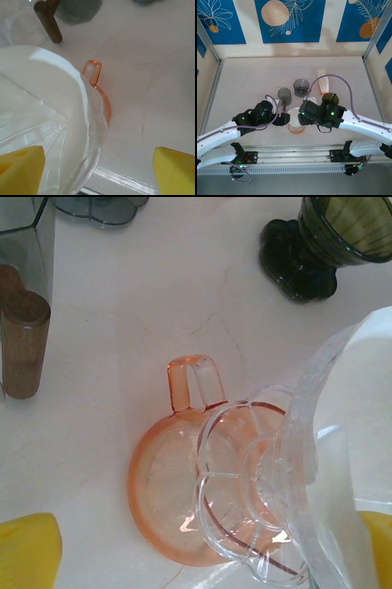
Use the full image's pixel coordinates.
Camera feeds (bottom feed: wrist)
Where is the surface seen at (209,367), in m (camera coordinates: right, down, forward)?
(0.008, -0.015, 0.210)

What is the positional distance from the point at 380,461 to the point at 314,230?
0.223m

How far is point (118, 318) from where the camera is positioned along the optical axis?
27.0cm

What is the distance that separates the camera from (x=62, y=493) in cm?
21.9

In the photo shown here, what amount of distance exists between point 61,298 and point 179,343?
9.2 centimetres

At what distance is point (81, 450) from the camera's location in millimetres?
231

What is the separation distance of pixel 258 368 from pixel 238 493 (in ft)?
0.539

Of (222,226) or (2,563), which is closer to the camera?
(2,563)

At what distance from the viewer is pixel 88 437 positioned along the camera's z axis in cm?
23.5

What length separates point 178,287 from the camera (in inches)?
11.87

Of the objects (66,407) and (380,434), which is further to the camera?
(66,407)

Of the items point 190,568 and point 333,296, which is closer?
point 190,568

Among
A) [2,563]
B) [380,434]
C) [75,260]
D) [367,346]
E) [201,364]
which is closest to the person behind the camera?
[2,563]

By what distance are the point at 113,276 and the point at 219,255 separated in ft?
0.352

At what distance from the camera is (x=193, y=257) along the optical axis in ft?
1.044

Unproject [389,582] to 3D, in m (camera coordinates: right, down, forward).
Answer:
(0.041, 0.040, 0.074)

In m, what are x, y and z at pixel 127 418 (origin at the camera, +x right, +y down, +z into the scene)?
(-0.047, 0.018, 0.251)

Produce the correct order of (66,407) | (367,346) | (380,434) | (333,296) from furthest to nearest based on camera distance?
(333,296) → (66,407) → (380,434) → (367,346)

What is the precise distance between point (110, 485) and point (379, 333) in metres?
0.182

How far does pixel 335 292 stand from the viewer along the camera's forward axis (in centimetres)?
38.6

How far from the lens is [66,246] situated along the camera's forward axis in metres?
0.269

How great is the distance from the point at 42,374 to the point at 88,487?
0.079m

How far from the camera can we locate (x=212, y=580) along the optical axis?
0.241m
